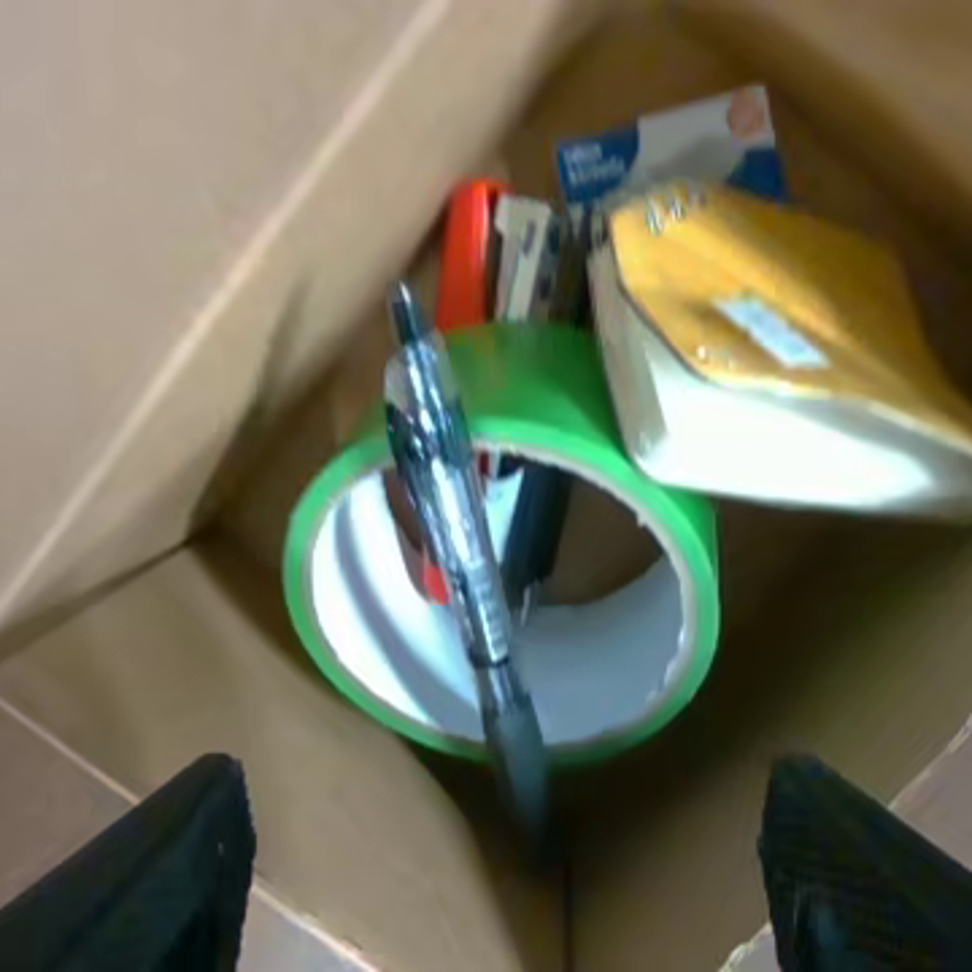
**Question:** Measure the sideways offset of the green roll from the jaws. In cm, please.
**Answer:** 2.3 centimetres right

**Question:** The distance from the gripper fingertips to the white barcode sticker is what (cm)?
**Answer:** 10.4 centimetres

